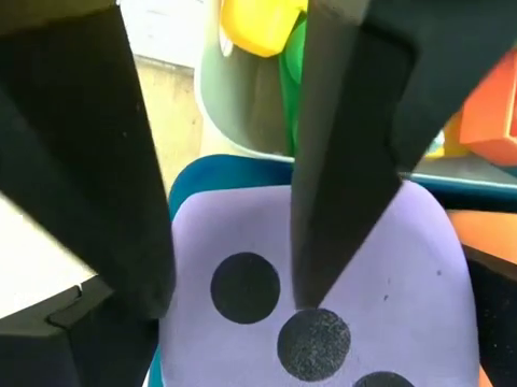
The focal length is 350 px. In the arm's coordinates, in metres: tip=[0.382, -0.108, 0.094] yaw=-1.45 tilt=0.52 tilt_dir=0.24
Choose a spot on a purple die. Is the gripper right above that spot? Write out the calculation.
Purple die: pixel (381, 295)
Spot straight below the gripper: (307, 254)
Error right in the image ≈ 0.015 m
Error up in the image ≈ -0.008 m
Image right, in the arm's axes = (cos(yaw), sin(yaw)) = (cos(-1.45), sin(-1.45)) = (0.121, -0.993)
Image up, in the arm's axes = (-sin(yaw), cos(yaw)) = (0.993, 0.121)
Move = error right × image right + error up × image up = 0.015 × (0.121, -0.993) + (-0.008) × (0.993, 0.121) = (-0.006, -0.016) m
Goal = tip + move = (0.382, -0.108) + (-0.006, -0.016) = (0.376, -0.124) m
Distance to move = √((-0.006)² + (-0.016)²) = 0.017 m
Lined up (within 0.02 m)? 0.017 < 0.02, so yes
